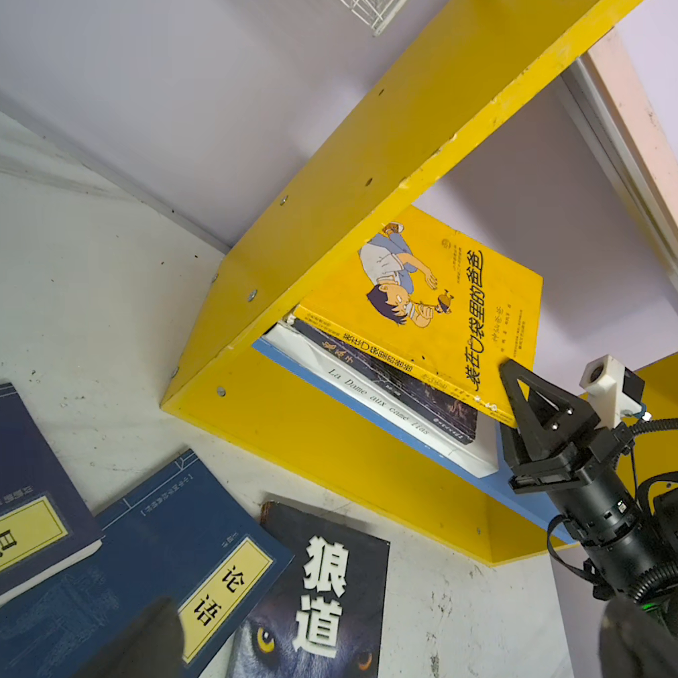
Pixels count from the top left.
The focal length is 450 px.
- Suppose the dark-blue portrait book seen at (187, 548) got nudged directly toward the yellow cartoon book seen at (428, 302). Would it move to the right or left in the image?
- Right.
- From the camera's view, which side of the dark-blue portrait book seen at (187, 548) faces away from the yellow cartoon book seen at (428, 302), right or left, so a sideways reach there won't hit the yellow cartoon book seen at (428, 302)?
- Left.
